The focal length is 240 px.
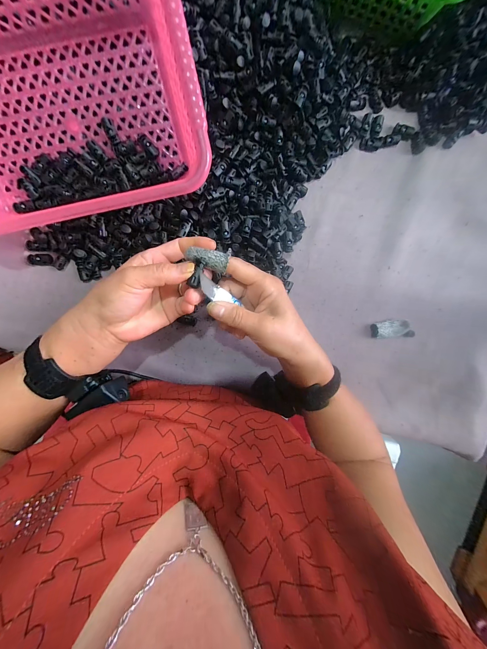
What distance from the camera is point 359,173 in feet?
1.170

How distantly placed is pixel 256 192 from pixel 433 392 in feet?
1.341

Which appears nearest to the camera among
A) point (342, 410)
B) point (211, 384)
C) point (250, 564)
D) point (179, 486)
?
point (250, 564)

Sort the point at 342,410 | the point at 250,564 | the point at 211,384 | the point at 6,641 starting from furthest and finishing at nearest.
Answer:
the point at 211,384 > the point at 342,410 > the point at 250,564 > the point at 6,641

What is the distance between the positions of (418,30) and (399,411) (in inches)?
21.15

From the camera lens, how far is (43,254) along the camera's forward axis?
1.080ft

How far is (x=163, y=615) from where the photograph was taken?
0.135 meters

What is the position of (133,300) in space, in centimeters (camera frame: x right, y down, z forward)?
(-10.1, -2.2, 21.8)

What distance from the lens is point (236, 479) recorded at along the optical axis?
19.3 cm

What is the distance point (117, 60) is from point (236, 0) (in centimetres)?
15.5

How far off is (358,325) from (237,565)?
1.063ft

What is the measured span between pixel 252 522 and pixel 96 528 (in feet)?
0.339

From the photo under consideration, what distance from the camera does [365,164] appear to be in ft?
1.163

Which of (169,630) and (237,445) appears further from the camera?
(237,445)

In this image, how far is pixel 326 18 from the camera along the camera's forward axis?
0.296 meters

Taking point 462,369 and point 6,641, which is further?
point 462,369

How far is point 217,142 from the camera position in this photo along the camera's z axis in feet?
1.042

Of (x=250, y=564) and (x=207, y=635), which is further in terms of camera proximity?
(x=250, y=564)

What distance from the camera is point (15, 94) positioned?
0.281 metres

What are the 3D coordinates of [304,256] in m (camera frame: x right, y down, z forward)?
(0.092, -0.102, 0.359)

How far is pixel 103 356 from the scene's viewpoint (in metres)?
0.243

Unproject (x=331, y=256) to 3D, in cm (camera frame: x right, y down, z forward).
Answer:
(13.3, -10.3, 36.2)

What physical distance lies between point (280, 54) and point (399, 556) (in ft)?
1.685
